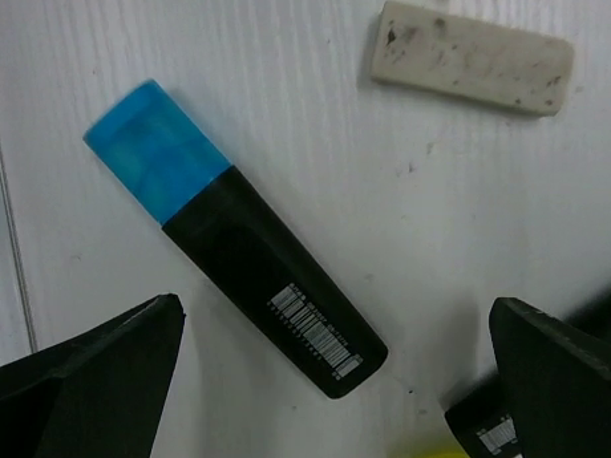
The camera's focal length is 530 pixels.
Give a pixel on a blue-capped highlighter, and its distance along the optical axis in meters. 237,263, 0.146 meters
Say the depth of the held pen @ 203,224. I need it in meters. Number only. held pen not found
How far is the point at 438,392 from the point at 400,170, in meters? Number only. 0.072
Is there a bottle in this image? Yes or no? no
